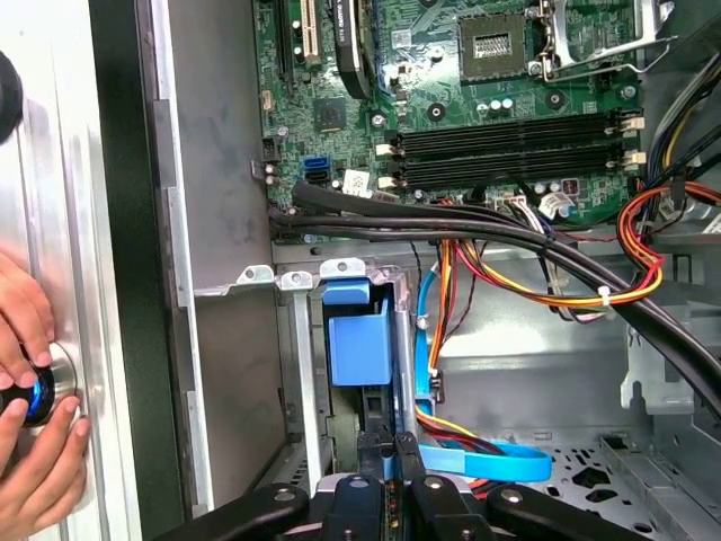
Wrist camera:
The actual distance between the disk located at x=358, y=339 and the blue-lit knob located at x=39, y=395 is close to 31 cm.
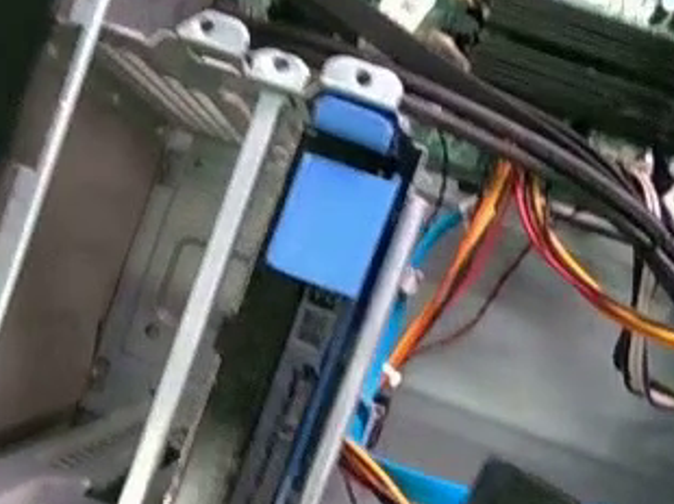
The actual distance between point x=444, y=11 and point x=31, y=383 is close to 20 cm.
